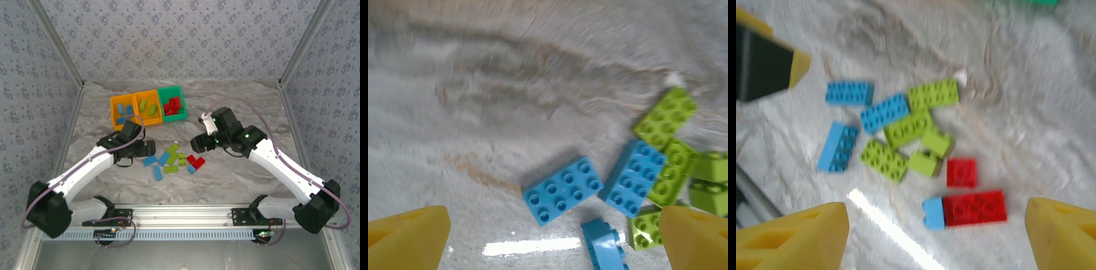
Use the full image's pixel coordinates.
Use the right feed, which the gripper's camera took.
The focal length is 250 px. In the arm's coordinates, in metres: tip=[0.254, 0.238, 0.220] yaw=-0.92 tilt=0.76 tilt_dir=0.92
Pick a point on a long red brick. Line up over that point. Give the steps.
Long red brick: pixel (974, 207)
Going straight down, the gripper lands at: (980, 197)
Offset right in the picture ~ -0.007 m
Offset up in the picture ~ -0.011 m
Picture right, in the arm's axes = (cos(yaw), sin(yaw)) = (cos(-0.92), sin(-0.92)) = (0.606, -0.796)
Picture up, in the arm's axes = (-sin(yaw), cos(yaw)) = (0.796, 0.606)
Move = offset right * picture right + offset up * picture up = -0.007 * (0.606, -0.796) + (-0.011) * (0.796, 0.606) = (-0.013, -0.001) m
Goal = tip + move = (0.254, 0.238) + (-0.013, -0.001) = (0.241, 0.237) m
Distance to move = sqrt((-0.013)**2 + (-0.001)**2) = 0.013 m
Lined up to begin with (within 0.02 m)? 0.013 < 0.02, so yes
